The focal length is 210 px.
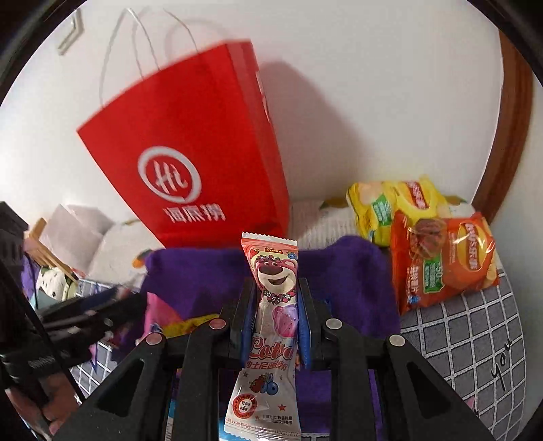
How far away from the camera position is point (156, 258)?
297mm

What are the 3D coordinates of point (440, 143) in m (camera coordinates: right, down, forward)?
(0.295, -0.157, 0.263)

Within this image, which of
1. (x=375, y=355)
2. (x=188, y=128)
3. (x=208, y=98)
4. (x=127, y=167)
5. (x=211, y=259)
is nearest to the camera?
(x=375, y=355)

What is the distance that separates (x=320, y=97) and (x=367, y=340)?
0.29m

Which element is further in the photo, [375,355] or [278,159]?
[278,159]

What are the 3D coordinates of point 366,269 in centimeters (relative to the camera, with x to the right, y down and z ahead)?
(10.5, 4.4, 22.4)

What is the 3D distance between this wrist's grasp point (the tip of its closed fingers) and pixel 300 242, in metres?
0.19

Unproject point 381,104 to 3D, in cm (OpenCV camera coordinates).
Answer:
(15.6, -18.8, 23.8)

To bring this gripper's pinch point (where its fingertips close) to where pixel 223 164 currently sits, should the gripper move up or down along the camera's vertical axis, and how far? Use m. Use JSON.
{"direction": "up", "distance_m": 0.104}

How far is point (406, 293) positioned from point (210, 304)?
248 millimetres

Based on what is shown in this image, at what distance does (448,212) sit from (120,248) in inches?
25.85

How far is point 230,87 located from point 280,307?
6.54 inches

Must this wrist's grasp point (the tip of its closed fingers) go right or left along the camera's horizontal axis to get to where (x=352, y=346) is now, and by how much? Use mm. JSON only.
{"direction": "right", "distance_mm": 27}

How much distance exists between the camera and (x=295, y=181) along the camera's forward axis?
14.02 inches

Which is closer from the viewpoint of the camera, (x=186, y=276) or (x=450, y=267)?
(x=450, y=267)

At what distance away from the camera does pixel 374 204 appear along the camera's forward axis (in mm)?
261

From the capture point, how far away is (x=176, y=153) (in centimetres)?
18.8

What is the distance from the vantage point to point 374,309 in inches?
7.68

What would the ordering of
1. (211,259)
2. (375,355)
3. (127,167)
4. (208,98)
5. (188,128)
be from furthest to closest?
(211,259)
(127,167)
(188,128)
(208,98)
(375,355)

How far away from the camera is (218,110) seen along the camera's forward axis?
0.15 metres

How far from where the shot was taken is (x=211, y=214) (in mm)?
259

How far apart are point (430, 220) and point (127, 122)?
1.199 feet

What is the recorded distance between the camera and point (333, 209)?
34.5cm

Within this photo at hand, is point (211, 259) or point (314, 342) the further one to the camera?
point (211, 259)

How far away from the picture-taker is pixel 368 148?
29.8 cm

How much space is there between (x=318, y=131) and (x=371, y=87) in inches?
4.31

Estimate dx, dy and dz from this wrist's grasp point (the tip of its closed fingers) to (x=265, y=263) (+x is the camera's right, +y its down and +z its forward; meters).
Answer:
(-0.007, -0.018, -0.012)
